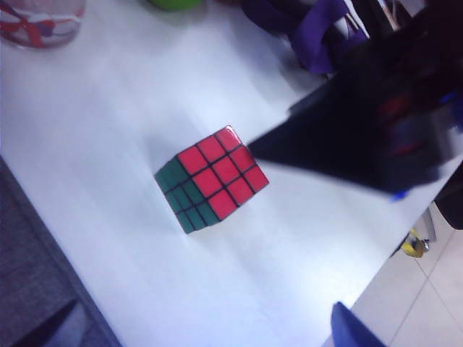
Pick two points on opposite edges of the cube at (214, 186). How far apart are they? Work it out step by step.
Actual size ≈ 5.6 cm
Opposite edges: (189, 147), (231, 213)
Size in the image = √((231 - 189)² + (213 - 147)²) = 78 px
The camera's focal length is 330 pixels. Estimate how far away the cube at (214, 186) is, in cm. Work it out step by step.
Depth = focal length · actual size / size in the image = 330 · 5.6 / 78 = 23.7 cm
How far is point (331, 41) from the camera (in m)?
0.371
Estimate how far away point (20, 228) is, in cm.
20.0
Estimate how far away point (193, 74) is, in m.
0.330
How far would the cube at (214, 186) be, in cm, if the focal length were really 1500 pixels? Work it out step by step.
Depth = focal length · actual size / size in the image = 1500 · 5.6 / 78 = 107.7 cm
